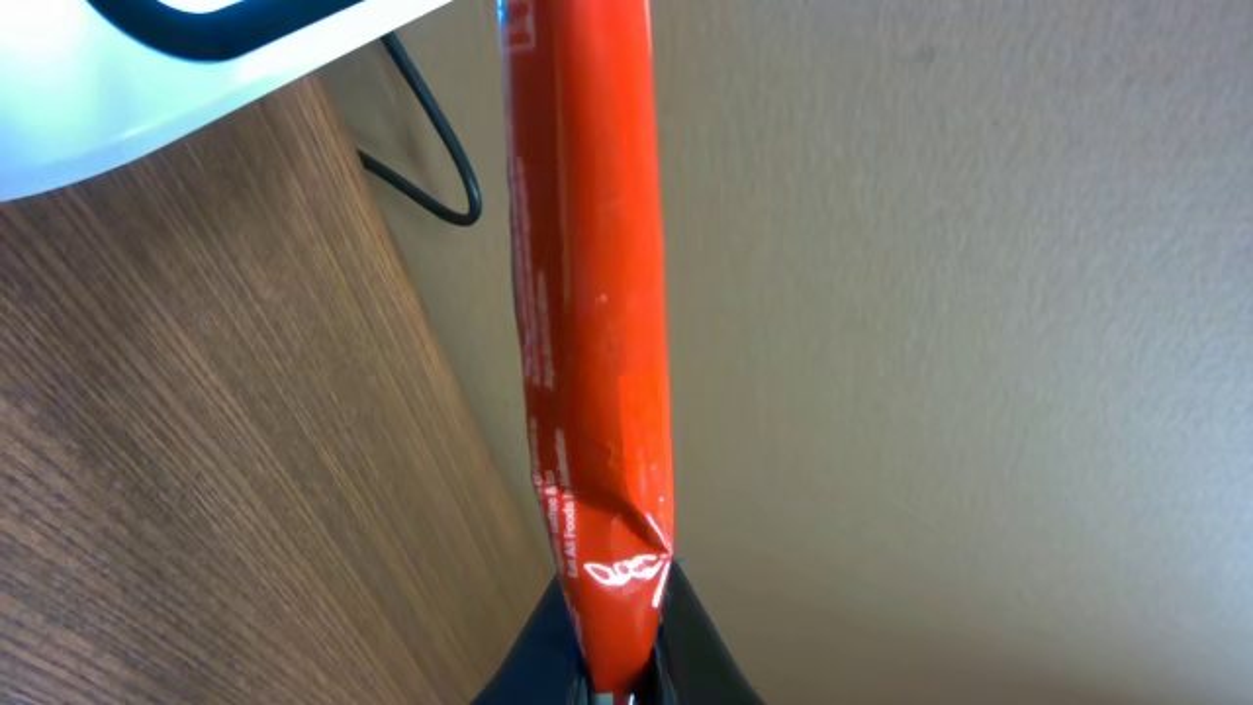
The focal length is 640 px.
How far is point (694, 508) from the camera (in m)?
0.368
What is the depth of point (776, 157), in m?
0.217
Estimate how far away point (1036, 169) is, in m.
0.205
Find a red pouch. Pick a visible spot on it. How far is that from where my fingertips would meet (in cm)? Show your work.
Where the fingertips would meet: pixel (619, 584), depth ≈ 9.5 cm
Red pouch: pixel (576, 46), depth ≈ 5.5 cm
Ahead = object depth - fingertip depth = 5.5 - 9.5 = -4.0 cm
Right of the fingertips ≈ -0.4 cm
Down from the fingertips ≈ -6.1 cm
Straight-line distance = √(ahead² + right² + down²) = √((-4.0)² + (-0.4)² + (-6.1)²) = 7.3 cm
